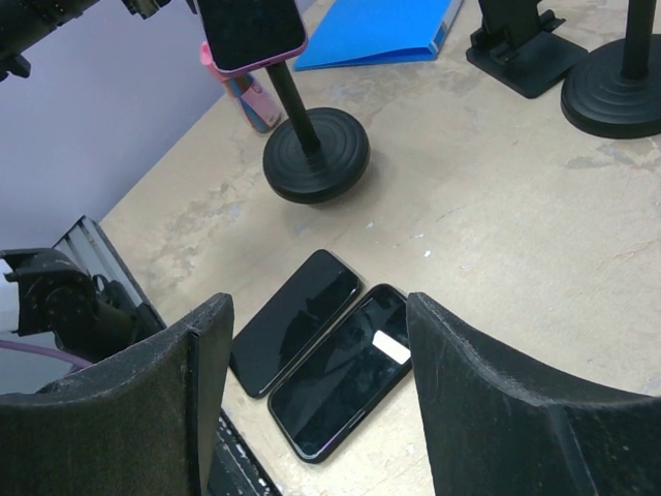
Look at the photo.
Going to the purple-edged phone and then back again, does the gripper move rightward first, in the camera's view?
No
In which direction, left or right, would the phone stand located at (639, 87) travel across the frame if it were taken away from the middle?
Right
If the gripper closed right now aiming at the purple-edged phone, on which side of the gripper, from the camera's view, would the purple-edged phone be left behind, left or right?
Left
